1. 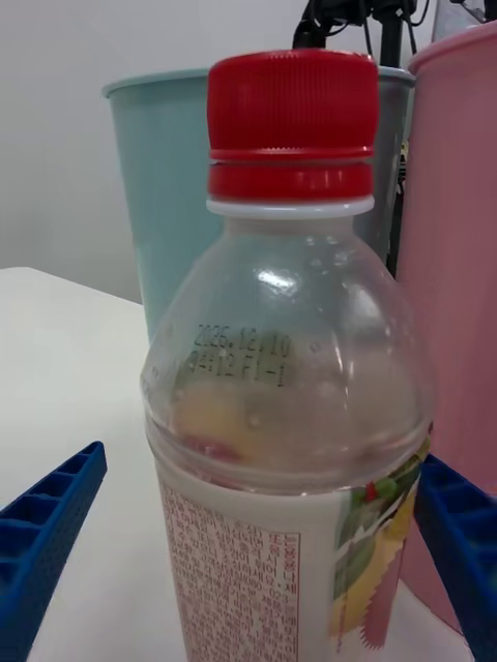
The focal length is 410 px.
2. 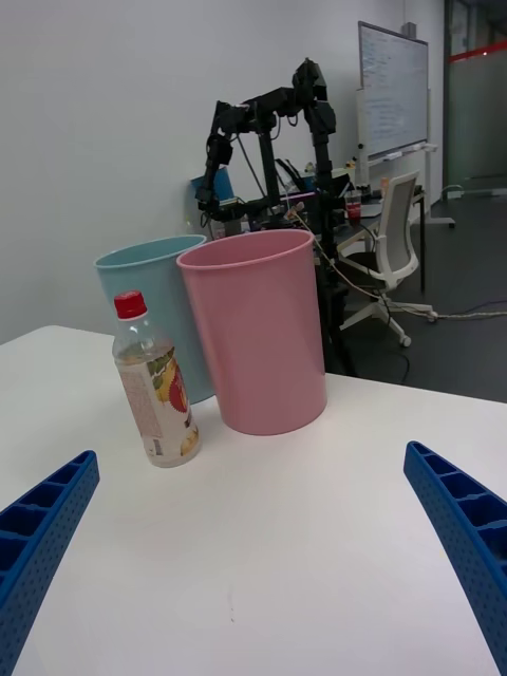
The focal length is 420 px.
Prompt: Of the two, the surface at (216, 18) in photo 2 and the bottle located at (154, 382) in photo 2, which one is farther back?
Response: The surface at (216, 18) in photo 2

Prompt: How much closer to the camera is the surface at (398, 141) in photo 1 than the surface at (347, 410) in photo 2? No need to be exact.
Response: 36 centimeters

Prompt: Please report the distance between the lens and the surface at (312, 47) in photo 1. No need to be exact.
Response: 73 centimeters

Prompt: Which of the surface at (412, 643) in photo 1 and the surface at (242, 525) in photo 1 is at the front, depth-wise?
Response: The surface at (242, 525) in photo 1

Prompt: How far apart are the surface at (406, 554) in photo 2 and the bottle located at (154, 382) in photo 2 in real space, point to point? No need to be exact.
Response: 29 centimeters

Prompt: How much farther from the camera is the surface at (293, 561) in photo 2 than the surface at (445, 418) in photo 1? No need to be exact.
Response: 20 centimeters

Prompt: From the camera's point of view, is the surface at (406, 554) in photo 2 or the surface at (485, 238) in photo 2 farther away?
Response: The surface at (485, 238) in photo 2

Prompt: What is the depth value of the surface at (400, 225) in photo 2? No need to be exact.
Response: 235 centimeters

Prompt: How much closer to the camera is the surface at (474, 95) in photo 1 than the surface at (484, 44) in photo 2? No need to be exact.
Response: 488 centimeters

